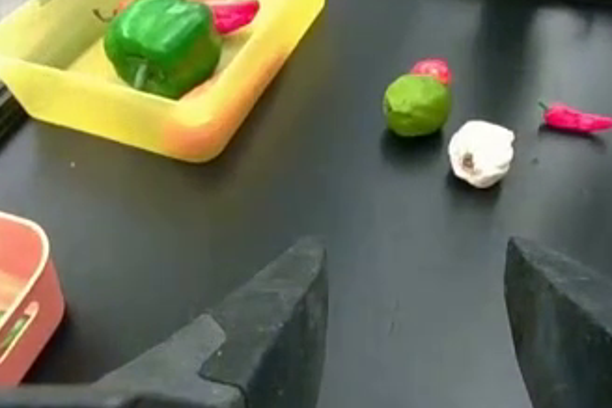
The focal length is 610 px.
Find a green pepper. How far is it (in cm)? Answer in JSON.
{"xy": [159, 40], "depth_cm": 43.5}
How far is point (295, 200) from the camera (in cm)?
41.5
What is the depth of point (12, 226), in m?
0.326
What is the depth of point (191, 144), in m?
0.420
